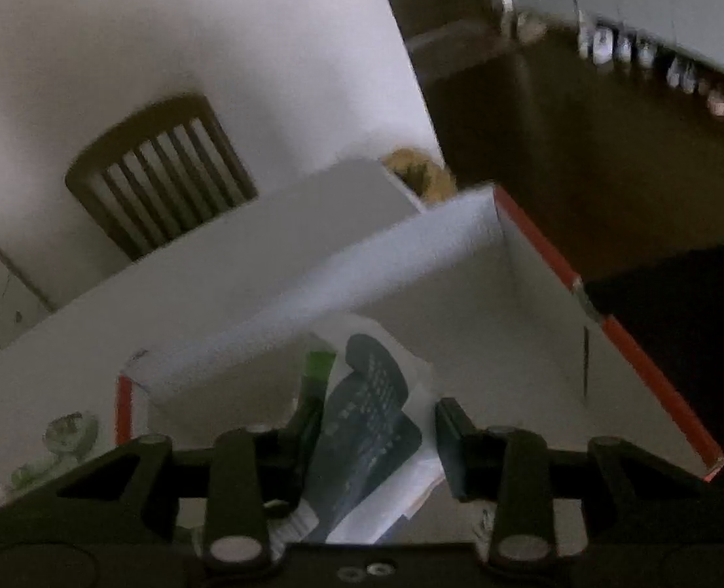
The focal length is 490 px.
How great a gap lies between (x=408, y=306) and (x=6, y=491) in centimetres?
50.3

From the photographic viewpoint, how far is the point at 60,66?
3.007 feet

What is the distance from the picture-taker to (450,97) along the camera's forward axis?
2157mm

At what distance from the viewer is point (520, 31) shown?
7.409 feet

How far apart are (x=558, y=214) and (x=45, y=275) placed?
160.0cm

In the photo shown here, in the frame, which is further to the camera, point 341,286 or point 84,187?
point 84,187

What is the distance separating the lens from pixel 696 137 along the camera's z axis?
4.678ft

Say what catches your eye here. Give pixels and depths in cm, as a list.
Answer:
- box (432, 254): 30.6 cm

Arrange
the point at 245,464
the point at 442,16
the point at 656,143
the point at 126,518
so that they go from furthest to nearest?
the point at 442,16, the point at 656,143, the point at 245,464, the point at 126,518

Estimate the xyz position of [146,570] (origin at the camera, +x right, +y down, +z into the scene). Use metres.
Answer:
(-0.026, 0.032, 0.047)

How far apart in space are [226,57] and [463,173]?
3.251ft

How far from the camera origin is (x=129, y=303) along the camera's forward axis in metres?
0.55

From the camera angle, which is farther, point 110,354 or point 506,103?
point 506,103

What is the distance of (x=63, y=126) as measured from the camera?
1.01m

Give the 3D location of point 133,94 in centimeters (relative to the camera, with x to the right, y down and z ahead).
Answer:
(-56.7, -49.0, 103.8)

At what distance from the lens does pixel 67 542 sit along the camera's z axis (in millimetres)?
49

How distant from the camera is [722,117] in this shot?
1.43 meters

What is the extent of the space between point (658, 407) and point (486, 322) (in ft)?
0.59
